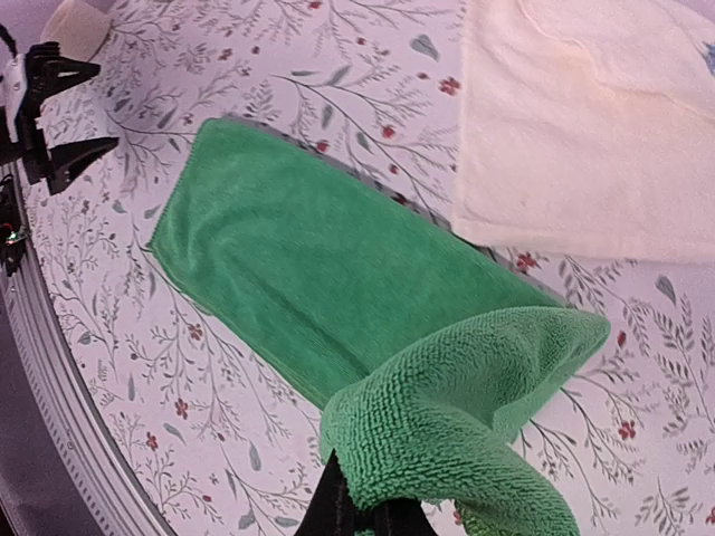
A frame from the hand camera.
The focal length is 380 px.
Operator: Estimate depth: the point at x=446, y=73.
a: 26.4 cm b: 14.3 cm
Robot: a: 26.4 cm
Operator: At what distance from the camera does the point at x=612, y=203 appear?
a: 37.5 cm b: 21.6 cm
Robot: b: 21.6 cm
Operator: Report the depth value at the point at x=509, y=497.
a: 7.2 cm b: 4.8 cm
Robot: a: 7.2 cm
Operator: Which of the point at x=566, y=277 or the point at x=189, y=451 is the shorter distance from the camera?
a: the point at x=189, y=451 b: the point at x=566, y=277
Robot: b: the point at x=566, y=277
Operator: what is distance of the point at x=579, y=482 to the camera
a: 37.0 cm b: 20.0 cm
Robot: b: 20.0 cm
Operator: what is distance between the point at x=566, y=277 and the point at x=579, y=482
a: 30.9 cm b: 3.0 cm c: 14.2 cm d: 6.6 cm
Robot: c: 14.2 cm
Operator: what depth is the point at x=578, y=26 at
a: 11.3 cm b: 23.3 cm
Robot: b: 23.3 cm
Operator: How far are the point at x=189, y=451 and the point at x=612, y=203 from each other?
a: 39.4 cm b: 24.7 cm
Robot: a: 39.4 cm
